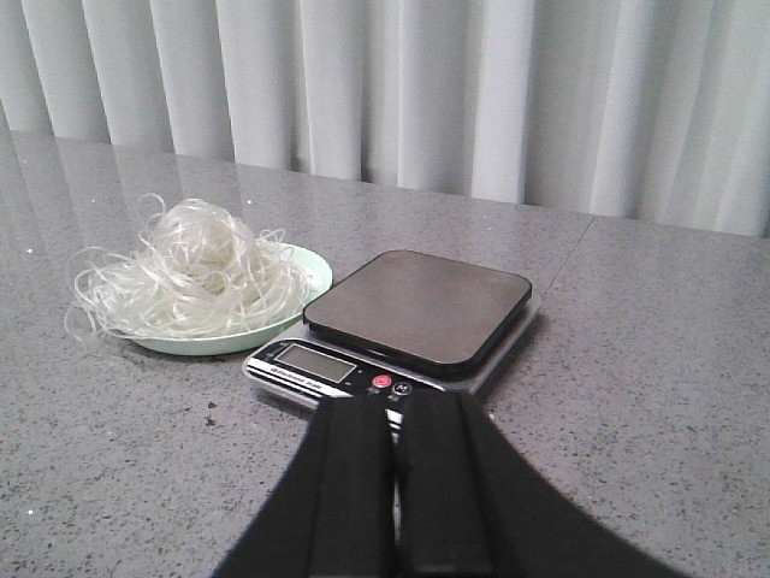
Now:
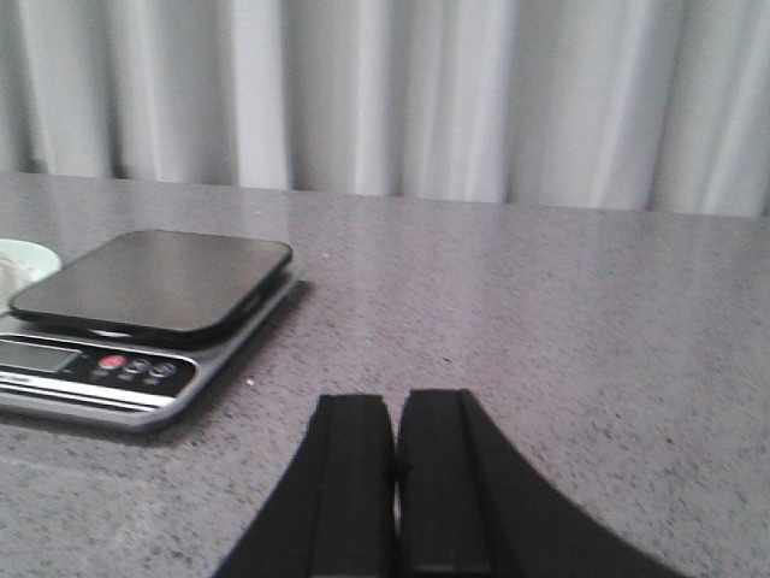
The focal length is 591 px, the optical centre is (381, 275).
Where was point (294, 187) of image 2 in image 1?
[524, 200]
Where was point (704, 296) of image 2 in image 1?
out of view
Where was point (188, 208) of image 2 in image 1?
[426, 219]
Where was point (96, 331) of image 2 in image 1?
[370, 350]
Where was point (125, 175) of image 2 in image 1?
[371, 178]
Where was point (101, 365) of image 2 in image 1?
[374, 383]
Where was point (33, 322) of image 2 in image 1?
[319, 332]
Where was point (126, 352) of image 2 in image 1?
[393, 373]
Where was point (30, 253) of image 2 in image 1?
[309, 261]
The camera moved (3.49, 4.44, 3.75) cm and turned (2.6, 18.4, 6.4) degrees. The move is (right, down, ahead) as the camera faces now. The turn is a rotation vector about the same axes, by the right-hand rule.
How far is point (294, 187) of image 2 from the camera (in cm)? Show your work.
In image 1: (524, 200)
Lens distortion: small
With the camera's turn undone = (524, 200) rotated by (-2.6, -18.4, -6.4) degrees = (324, 224)
Disparity in y = 224 - 187 = 37 px
Pixels from centre = 224 - 275 = -51 px
Depth = (focal length · move down - pixels from centre · move ahead) / disparity = (591 · 4.44 - (-51) · 3.75) / 37 = (2624.04 - (-191.25)) / 37 = 2815.29 / 37 = 76.1 cm
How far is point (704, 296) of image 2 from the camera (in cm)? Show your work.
In image 1: out of view, so can't triangulate
Estimated depth ≈ 47.4 cm
